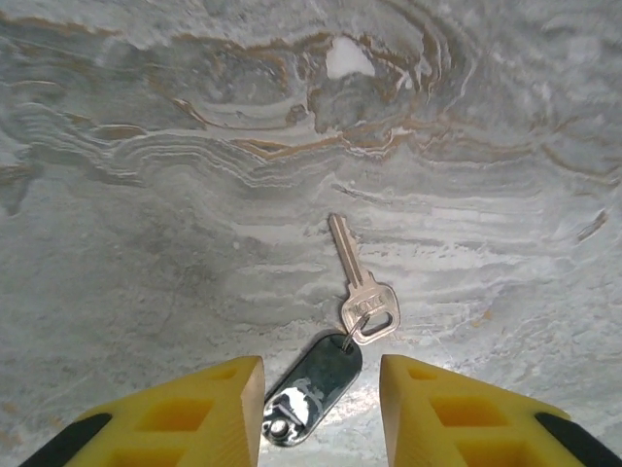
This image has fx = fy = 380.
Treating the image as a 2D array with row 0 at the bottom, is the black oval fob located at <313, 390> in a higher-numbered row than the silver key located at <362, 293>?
no
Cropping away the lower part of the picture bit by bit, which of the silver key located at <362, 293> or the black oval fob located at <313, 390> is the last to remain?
the silver key
